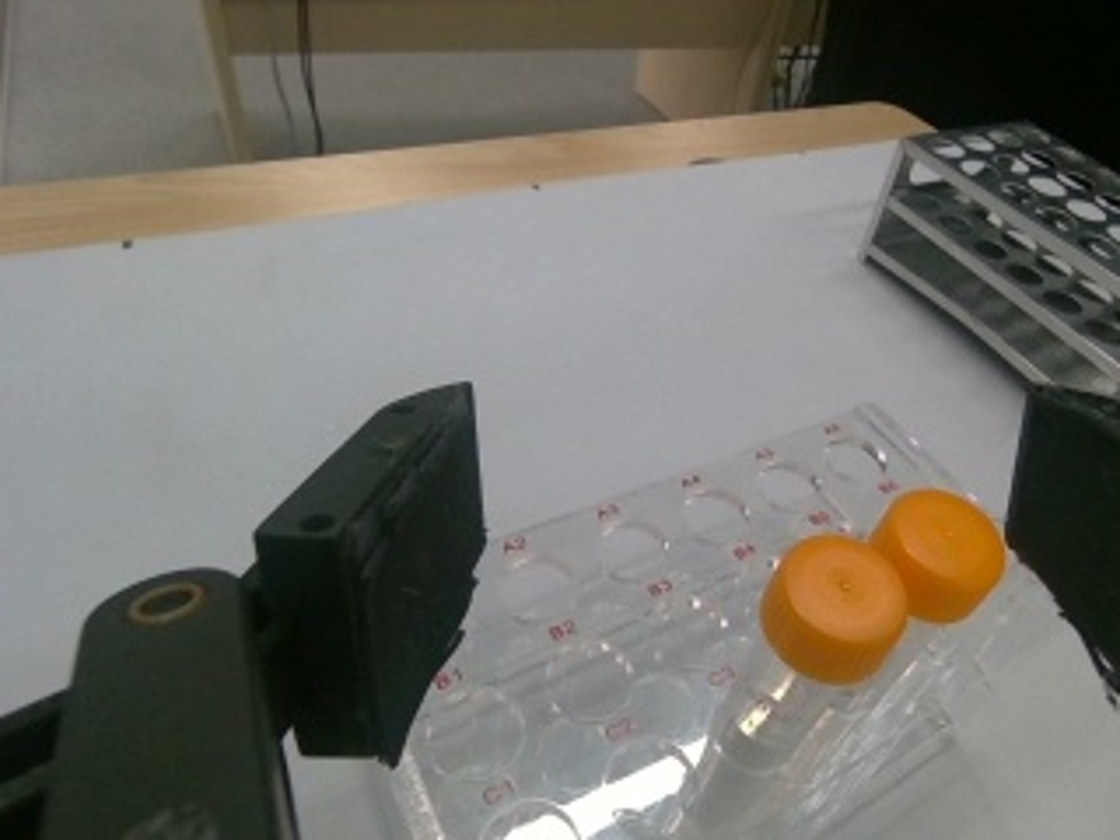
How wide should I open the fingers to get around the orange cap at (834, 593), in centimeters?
Probably around 2.0 centimeters.
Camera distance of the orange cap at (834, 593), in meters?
It's 0.113 meters away.
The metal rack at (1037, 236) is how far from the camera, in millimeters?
Looks like 335 millimeters.
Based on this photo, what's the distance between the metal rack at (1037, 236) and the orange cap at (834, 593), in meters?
I get 0.283 meters.
